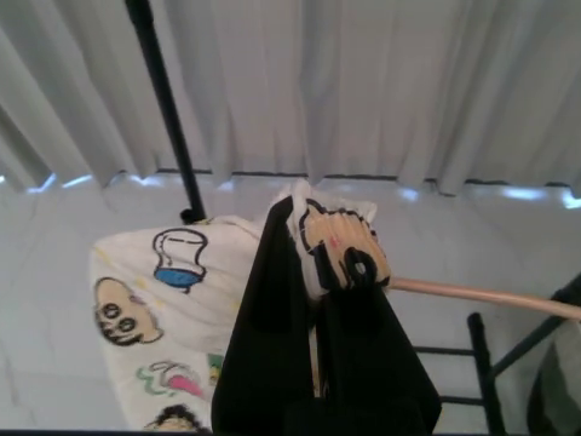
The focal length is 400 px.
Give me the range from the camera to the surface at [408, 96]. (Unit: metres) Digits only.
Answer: 1.41
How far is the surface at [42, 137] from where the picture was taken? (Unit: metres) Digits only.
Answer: 1.57
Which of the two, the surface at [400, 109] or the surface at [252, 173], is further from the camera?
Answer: surface at [252, 173]
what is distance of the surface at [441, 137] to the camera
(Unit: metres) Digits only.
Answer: 1.50
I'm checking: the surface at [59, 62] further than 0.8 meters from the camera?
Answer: Yes.
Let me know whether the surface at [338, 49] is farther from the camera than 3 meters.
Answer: No.
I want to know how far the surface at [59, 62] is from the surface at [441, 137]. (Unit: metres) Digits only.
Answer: 1.41
